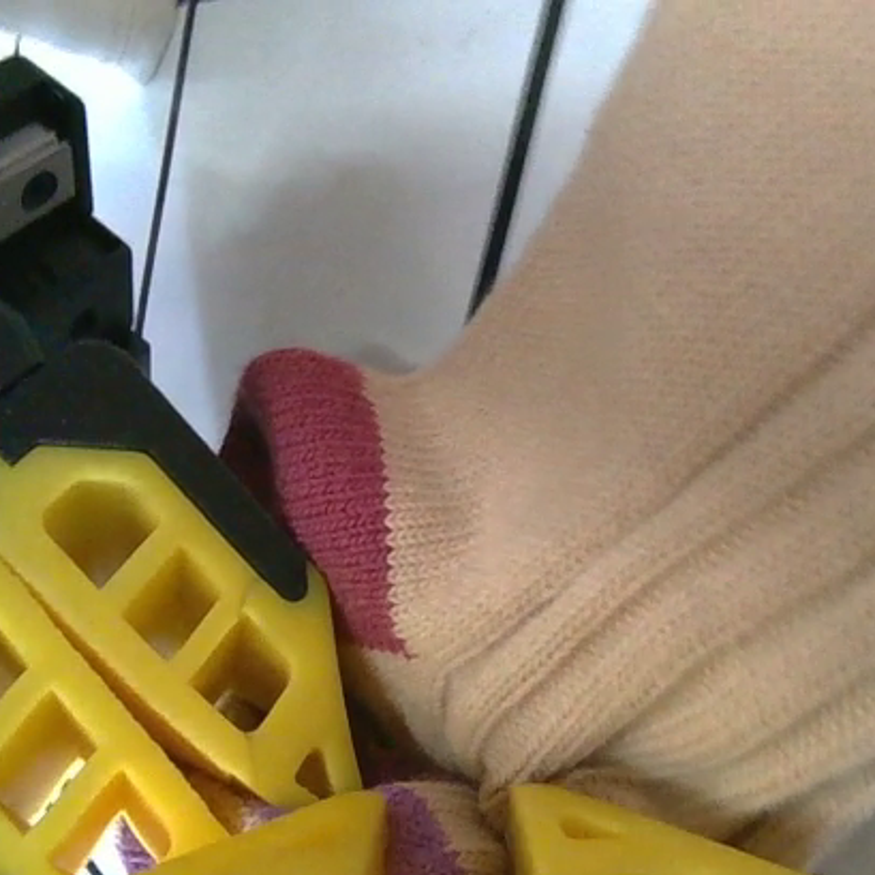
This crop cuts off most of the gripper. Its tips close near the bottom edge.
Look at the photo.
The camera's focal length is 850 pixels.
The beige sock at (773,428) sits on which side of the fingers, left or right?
right
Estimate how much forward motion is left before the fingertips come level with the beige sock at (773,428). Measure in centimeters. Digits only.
1.0
